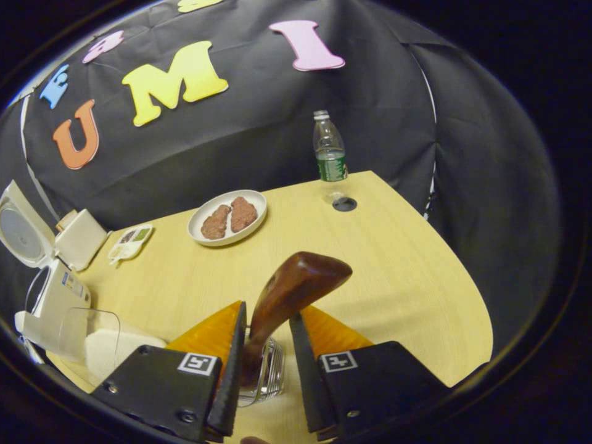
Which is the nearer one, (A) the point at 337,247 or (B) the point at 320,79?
(A) the point at 337,247

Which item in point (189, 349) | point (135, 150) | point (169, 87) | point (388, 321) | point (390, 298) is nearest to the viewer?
point (189, 349)

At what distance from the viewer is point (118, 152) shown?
0.46 m

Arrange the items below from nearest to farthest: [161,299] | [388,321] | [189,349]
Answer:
[189,349], [388,321], [161,299]

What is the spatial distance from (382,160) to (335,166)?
1.302 ft

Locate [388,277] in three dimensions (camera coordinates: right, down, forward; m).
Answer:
(0.136, 0.089, 0.256)

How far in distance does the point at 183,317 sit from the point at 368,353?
0.30 metres

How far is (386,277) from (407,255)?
0.197 ft

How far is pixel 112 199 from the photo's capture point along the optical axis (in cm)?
52.8

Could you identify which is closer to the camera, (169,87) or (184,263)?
(184,263)

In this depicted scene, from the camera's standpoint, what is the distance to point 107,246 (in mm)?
477

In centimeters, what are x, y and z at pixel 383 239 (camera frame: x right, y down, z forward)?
(15.2, 3.3, 32.1)

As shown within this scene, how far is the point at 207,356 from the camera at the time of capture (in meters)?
0.06

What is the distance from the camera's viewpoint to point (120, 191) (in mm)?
530

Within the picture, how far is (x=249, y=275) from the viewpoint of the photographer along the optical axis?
0.31 m

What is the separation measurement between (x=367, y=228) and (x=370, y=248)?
5.6 centimetres

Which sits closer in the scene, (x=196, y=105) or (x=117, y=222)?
(x=196, y=105)

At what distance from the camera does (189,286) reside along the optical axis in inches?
11.90

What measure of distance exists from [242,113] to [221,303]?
57.0 centimetres

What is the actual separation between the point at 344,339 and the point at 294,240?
27.7 centimetres

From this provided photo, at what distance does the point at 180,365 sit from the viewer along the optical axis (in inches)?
1.96

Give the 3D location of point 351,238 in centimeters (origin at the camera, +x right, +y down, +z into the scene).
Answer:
(9.9, 3.3, 33.8)

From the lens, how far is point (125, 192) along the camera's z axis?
541 millimetres
